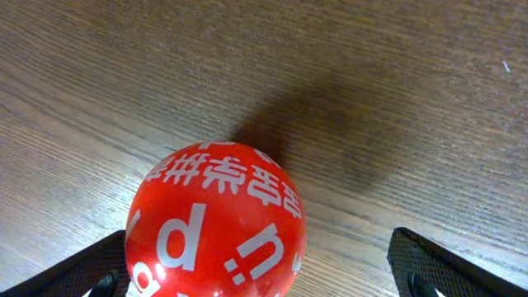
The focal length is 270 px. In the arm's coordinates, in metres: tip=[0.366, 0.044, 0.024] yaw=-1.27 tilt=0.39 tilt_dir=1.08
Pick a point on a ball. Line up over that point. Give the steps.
Ball: pixel (215, 242)
Spot straight below the gripper: (261, 243)
Gap right in the picture ≈ -0.005 m
Gap up in the picture ≈ 0.013 m
Picture right, in the arm's axes = (cos(yaw), sin(yaw)) = (cos(-1.27), sin(-1.27)) = (0.296, -0.955)
Picture up, in the arm's axes = (-sin(yaw), cos(yaw)) = (0.955, 0.296)
Move = gap right × picture right + gap up × picture up = -0.005 × (0.296, -0.955) + 0.013 × (0.955, 0.296) = (0.011, 0.009) m
Goal = tip + move = (0.366, 0.044) + (0.011, 0.009) = (0.377, 0.053) m
Length of the move = √(0.011² + 0.009²) = 0.014 m
Lined up before the move (within 0.02 m)? 0.014 < 0.02, so yes
